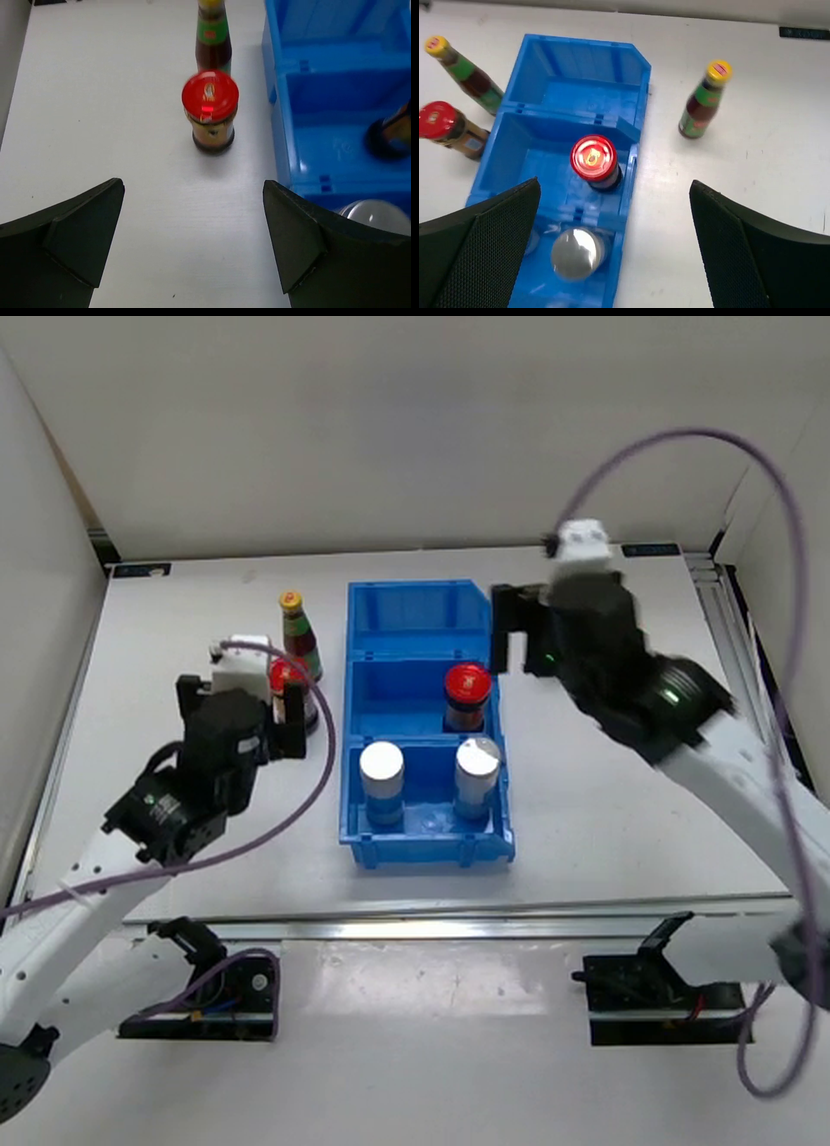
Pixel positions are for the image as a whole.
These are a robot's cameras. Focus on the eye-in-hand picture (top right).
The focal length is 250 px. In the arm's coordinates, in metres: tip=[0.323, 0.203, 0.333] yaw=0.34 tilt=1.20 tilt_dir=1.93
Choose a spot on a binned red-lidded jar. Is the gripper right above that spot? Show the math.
Binned red-lidded jar: pixel (594, 160)
Going straight down, the gripper lands at: (628, 219)
Offset right in the picture ≈ -0.045 m
Offset up in the picture ≈ 0.073 m
Picture right, in the arm's axes = (cos(yaw), sin(yaw)) = (cos(0.34), sin(0.34)) = (0.943, 0.333)
Picture up, in the arm's axes = (-sin(yaw), cos(yaw)) = (-0.333, 0.943)
Move = offset right × picture right + offset up × picture up = -0.045 × (0.943, 0.333) + 0.073 × (-0.333, 0.943) = (-0.067, 0.054) m
New position = tip + move = (0.323, 0.203) + (-0.067, 0.054) = (0.256, 0.257) m
Distance to move = √((-0.067)² + 0.054²) = 0.086 m
Lined up (within 0.02 m)? 0.086 ≥ 0.02, so no
